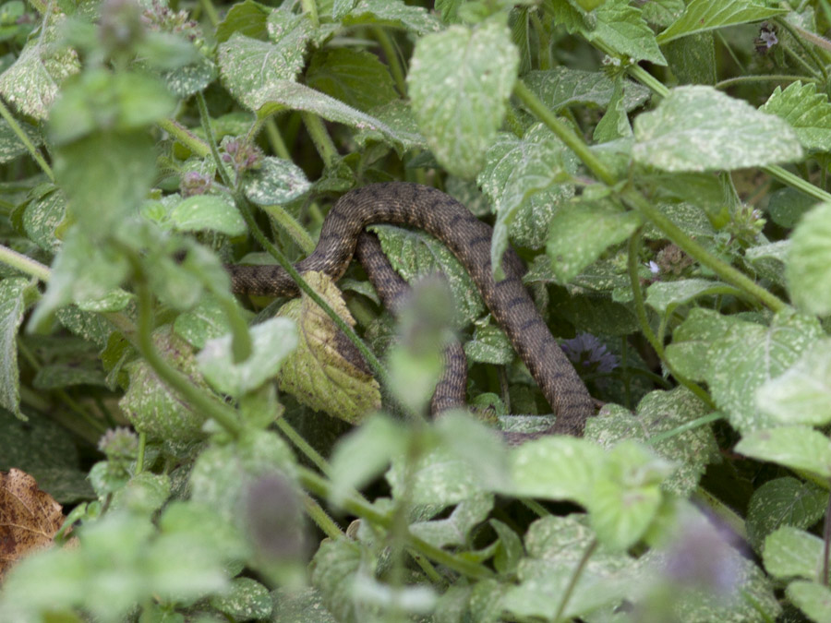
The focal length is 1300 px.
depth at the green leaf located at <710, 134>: 591 mm.
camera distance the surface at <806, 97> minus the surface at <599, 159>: 142 mm.
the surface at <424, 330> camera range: 469 mm.
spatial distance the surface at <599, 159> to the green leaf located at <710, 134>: 55 mm.
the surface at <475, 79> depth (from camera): 576 mm.
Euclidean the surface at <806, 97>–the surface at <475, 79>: 277 mm.
